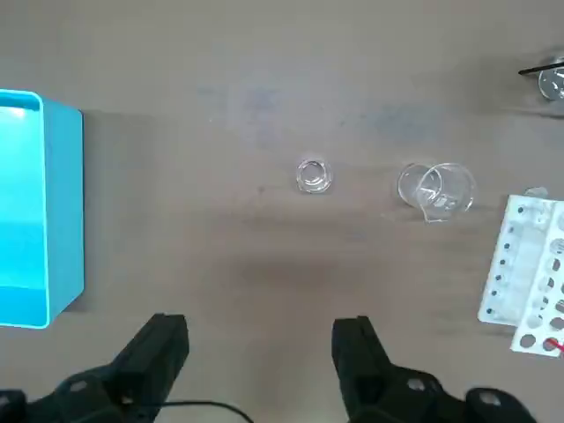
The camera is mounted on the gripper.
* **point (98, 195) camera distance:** 21.5 inches.
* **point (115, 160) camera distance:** 21.1 inches.
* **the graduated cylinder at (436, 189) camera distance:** 21.3 inches.
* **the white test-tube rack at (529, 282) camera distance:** 19.9 inches.
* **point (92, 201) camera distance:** 21.5 inches.
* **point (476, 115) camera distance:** 20.6 inches.
